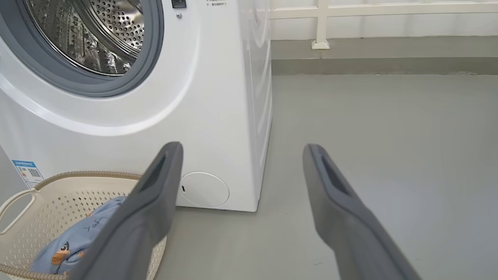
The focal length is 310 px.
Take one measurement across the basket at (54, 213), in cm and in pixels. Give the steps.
True span: about 21.9 cm
Edge pixels: (9, 276), (85, 172)
Span in the image = sqrt((85 - 9)^2 + (276 - 172)^2) = 129 px
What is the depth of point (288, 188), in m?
0.710
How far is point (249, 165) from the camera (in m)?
0.564
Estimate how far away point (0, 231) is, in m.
0.530
